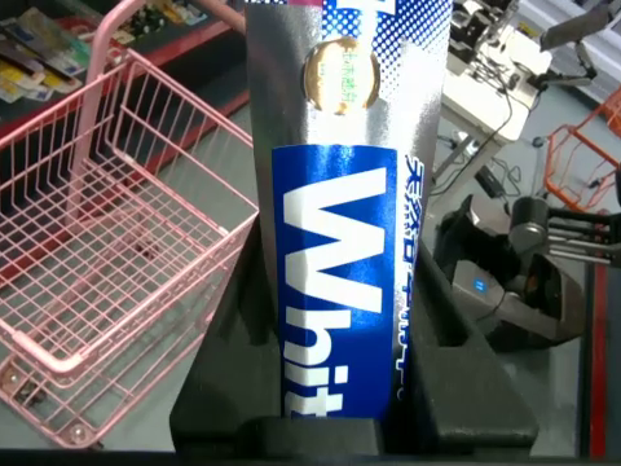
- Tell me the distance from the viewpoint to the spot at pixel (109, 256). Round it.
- Around 1.3 m.
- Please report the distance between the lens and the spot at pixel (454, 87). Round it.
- Approximately 1.2 m.
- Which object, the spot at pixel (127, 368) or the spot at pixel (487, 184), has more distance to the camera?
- I'd go with the spot at pixel (487, 184).
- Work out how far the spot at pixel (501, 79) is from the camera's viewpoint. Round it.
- 1.3 m, roughly.
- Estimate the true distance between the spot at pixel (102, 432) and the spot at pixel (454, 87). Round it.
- That's roughly 1.3 m.
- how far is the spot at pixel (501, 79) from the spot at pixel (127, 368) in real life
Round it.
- Somewhere around 1.4 m.
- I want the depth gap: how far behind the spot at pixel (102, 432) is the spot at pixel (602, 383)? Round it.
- Roughly 0.7 m farther from the camera.
